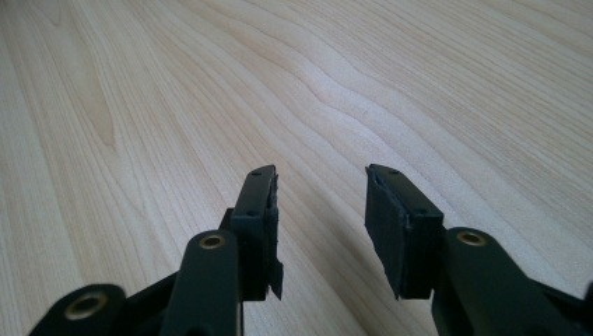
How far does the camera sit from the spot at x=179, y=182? 15.6 centimeters, roughly.
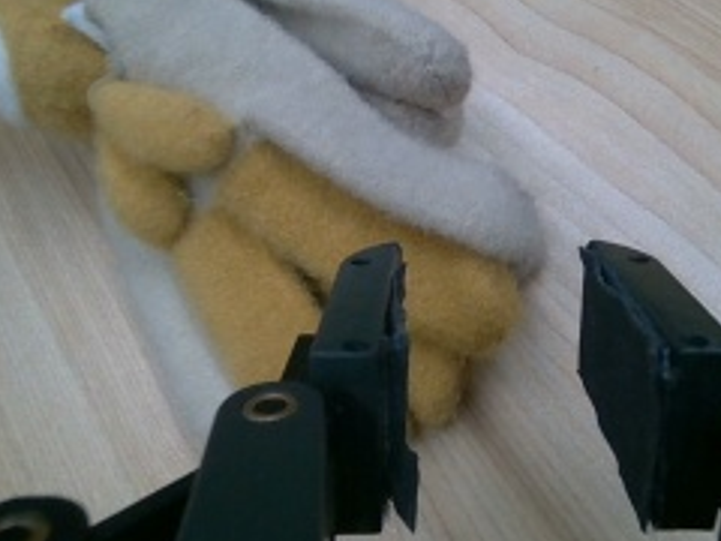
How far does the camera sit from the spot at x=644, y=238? 15.1 centimeters, roughly.
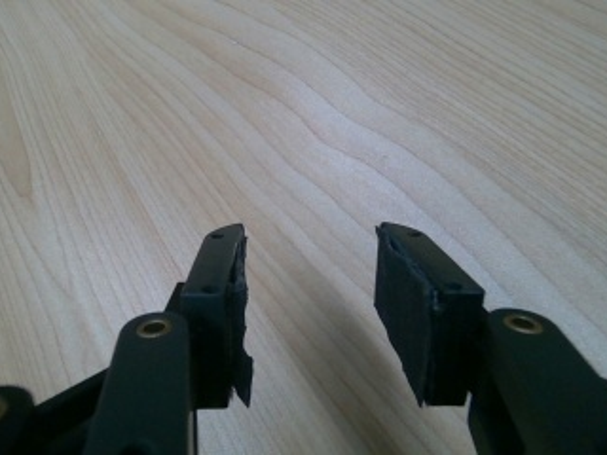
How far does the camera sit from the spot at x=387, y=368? 12.0 centimeters, roughly.
